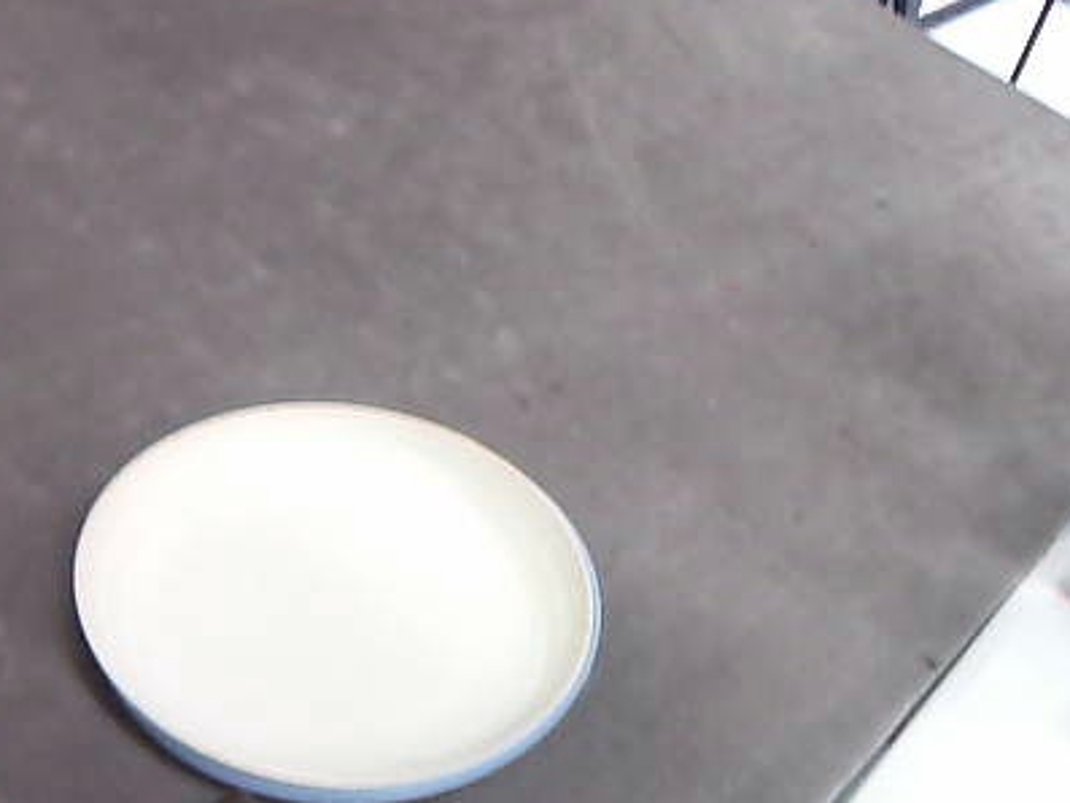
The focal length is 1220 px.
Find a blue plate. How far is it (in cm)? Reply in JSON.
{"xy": [543, 715], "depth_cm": 50.7}
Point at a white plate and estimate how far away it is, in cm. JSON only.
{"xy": [327, 588], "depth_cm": 53.2}
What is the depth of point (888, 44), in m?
1.071
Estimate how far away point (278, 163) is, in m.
0.732
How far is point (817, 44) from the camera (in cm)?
103.5
